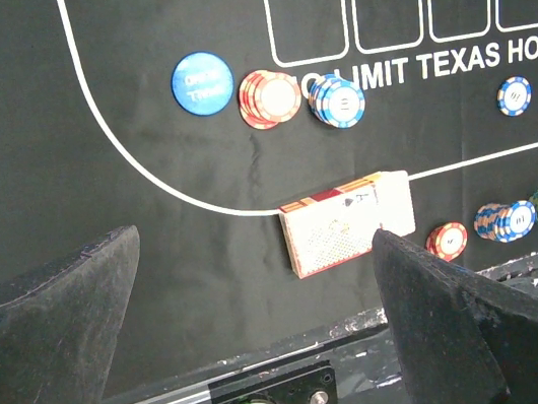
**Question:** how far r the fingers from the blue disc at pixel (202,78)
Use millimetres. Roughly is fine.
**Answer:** Roughly 200 millimeters

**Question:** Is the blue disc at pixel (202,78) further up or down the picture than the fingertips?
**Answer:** Up

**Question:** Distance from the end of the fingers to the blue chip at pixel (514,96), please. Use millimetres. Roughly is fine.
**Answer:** Roughly 392 millimeters

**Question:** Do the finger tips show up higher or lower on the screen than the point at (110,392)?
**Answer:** Higher

